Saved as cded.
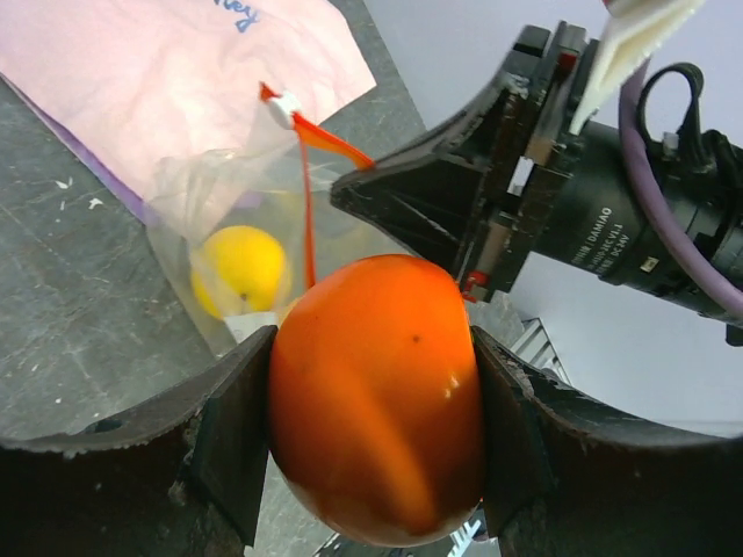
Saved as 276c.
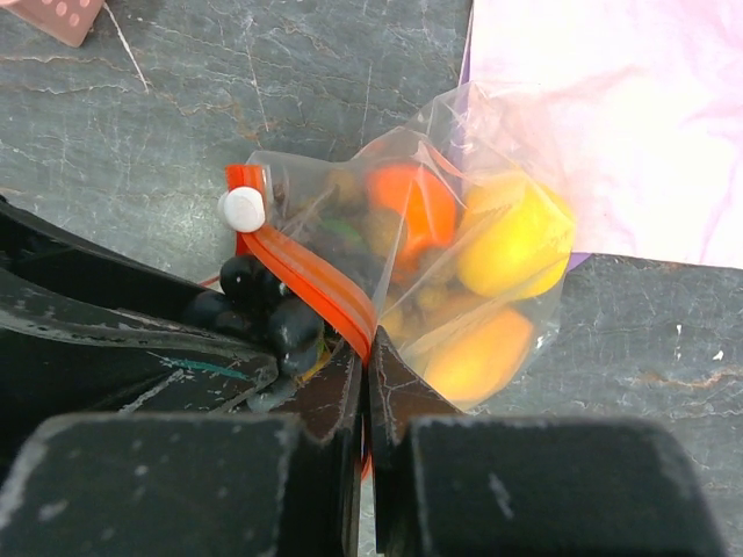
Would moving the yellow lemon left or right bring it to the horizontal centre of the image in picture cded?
Right

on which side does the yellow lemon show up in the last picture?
Right

